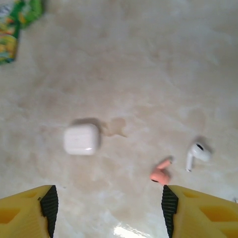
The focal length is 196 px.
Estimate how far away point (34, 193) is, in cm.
8.1
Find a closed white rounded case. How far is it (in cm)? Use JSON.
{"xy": [82, 139], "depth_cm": 27.4}
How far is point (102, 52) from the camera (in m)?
0.299
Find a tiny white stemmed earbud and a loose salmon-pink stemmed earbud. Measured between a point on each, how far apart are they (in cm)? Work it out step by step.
Tiny white stemmed earbud: pixel (197, 153), depth ≈ 20.3 cm
Loose salmon-pink stemmed earbud: pixel (161, 173), depth ≈ 22.1 cm
Offset across the image ≈ 4.2 cm
Depth offset = 22.1 − 20.3 = 1.8 cm
Straight-line distance = √(offset across the image² + depth offset²) = √(4.2² + 1.8²) = 4.6 cm
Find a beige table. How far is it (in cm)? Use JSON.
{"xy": [148, 59], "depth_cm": 25.6}
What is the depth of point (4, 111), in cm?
42.5
